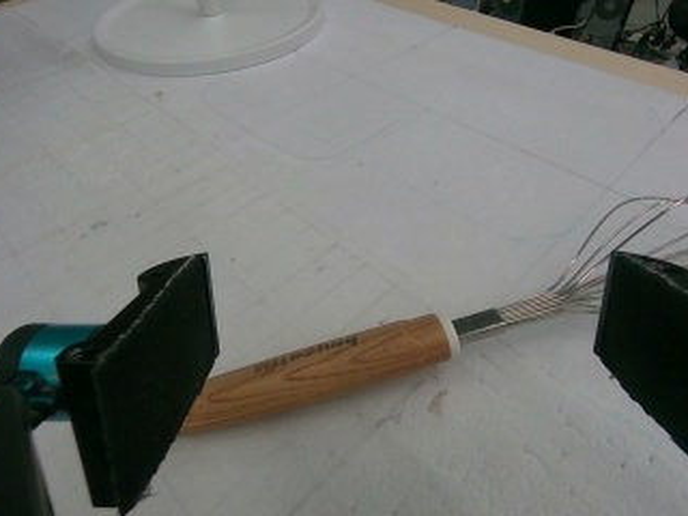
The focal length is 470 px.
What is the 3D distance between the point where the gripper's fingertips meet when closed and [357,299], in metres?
0.096

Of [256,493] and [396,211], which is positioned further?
[396,211]

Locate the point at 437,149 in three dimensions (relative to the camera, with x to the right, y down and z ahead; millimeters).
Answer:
(57, -66, 284)

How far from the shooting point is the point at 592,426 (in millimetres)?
161

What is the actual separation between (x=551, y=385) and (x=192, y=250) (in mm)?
174

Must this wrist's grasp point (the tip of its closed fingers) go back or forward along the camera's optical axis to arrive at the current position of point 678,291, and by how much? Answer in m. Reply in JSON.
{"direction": "back", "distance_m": 0.038}

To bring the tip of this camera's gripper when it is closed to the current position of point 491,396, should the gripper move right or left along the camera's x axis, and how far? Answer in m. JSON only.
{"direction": "right", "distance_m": 0.043}

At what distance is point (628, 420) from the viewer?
162 millimetres

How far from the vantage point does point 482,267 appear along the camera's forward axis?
216 millimetres

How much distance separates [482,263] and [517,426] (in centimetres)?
7.9

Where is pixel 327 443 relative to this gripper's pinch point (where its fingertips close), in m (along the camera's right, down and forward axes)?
(-0.017, 0.059, 0.052)

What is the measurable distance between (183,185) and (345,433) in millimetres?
175

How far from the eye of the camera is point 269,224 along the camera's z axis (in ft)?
0.803

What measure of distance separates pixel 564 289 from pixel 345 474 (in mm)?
122

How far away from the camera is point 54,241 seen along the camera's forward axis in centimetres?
24.6

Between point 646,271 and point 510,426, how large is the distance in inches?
3.95

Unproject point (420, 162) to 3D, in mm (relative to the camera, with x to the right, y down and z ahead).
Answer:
(45, -57, 276)

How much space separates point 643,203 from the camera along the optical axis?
0.788 feet

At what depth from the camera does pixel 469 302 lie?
203 millimetres

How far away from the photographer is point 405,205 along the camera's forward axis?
24.9cm

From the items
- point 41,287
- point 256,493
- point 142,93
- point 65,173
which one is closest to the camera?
point 256,493

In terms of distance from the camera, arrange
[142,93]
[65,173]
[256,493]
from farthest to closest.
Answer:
[142,93]
[65,173]
[256,493]

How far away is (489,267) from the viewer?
0.215 metres

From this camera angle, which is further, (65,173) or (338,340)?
(65,173)

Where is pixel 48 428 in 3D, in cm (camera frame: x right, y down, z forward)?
(-10.9, 6.3, 17.4)

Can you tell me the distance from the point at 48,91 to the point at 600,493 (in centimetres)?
43.5

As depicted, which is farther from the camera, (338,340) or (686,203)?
(686,203)
